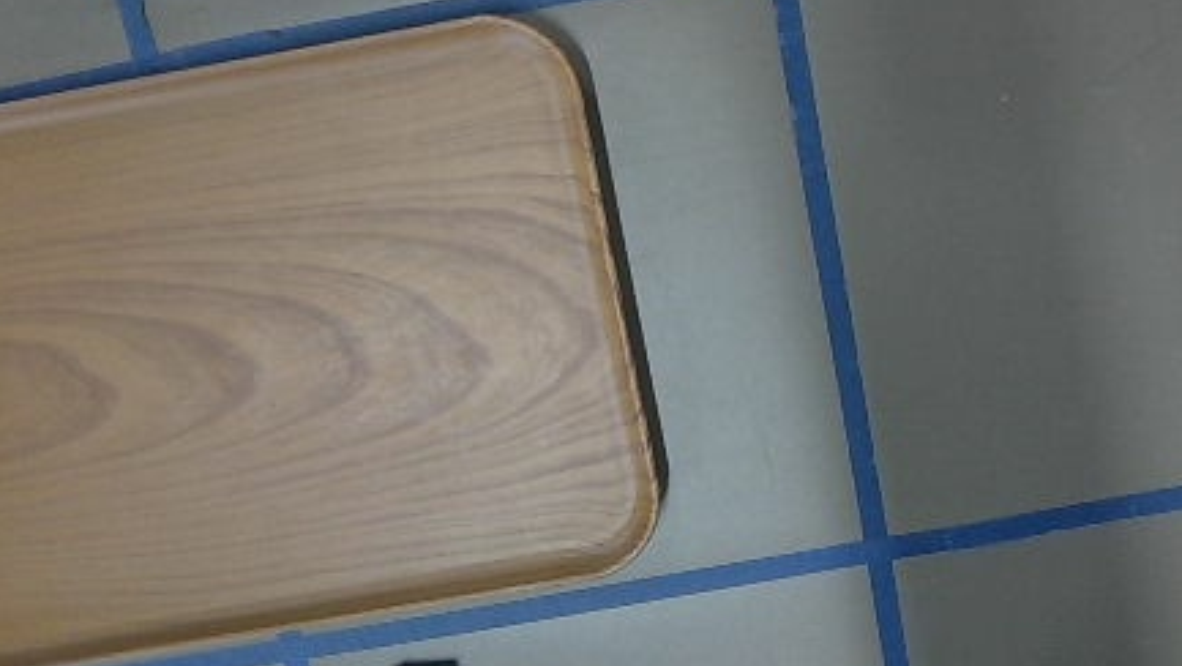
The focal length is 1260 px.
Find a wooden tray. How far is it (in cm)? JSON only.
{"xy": [252, 345], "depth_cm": 49.5}
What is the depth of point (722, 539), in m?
0.510
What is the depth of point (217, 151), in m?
0.483
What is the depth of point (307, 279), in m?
0.491
